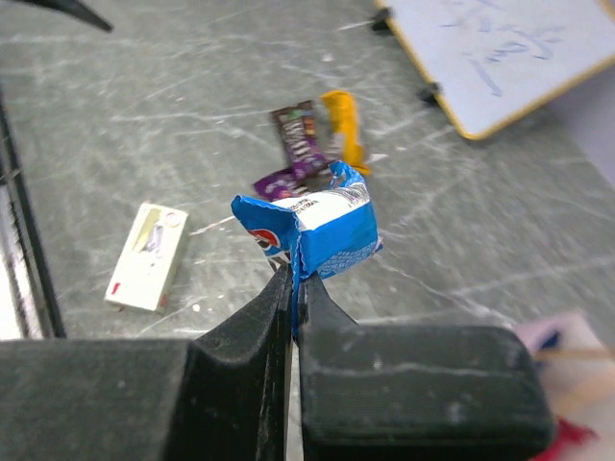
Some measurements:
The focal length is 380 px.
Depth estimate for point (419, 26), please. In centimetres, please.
About 54.2 centimetres.
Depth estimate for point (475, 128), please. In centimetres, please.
About 50.0 centimetres.
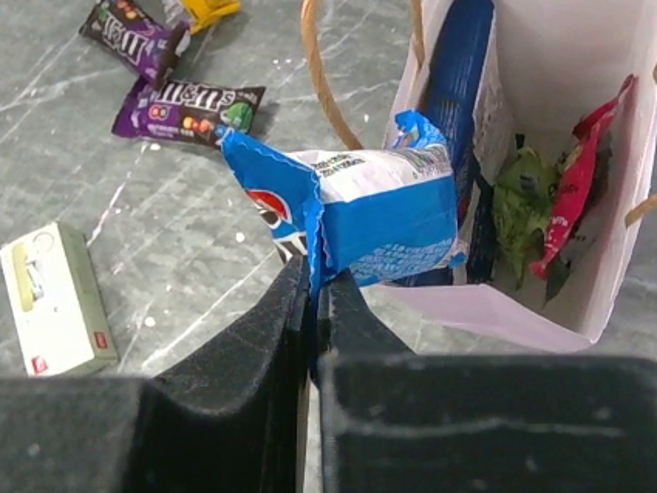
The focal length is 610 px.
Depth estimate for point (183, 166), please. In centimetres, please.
About 48.9 centimetres.
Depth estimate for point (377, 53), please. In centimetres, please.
About 46.1 centimetres.
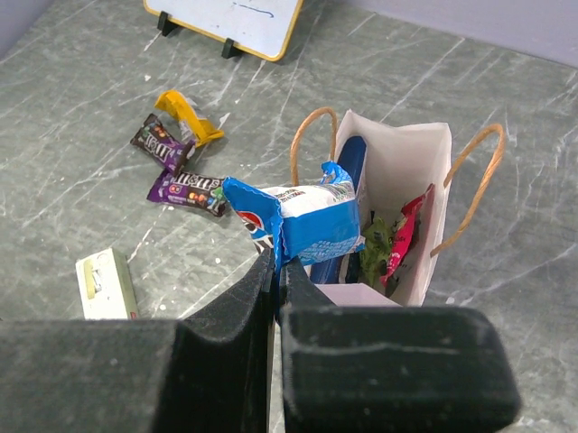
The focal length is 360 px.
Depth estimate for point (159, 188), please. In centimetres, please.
About 51.9 centimetres.
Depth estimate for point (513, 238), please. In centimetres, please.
About 43.7 centimetres.
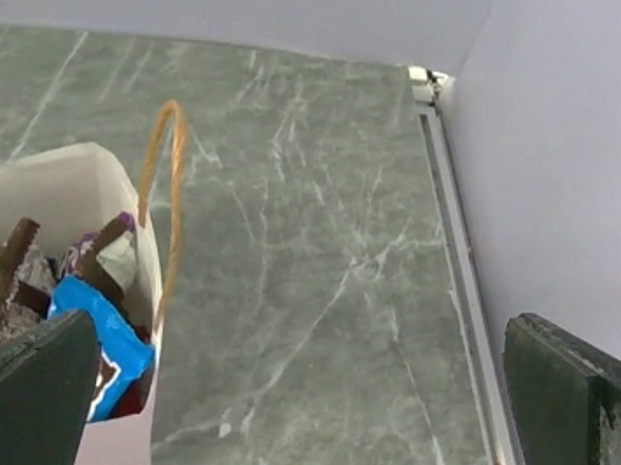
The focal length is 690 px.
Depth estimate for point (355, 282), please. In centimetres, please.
About 57.1 centimetres.
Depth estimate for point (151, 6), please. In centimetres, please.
About 65.4 centimetres.
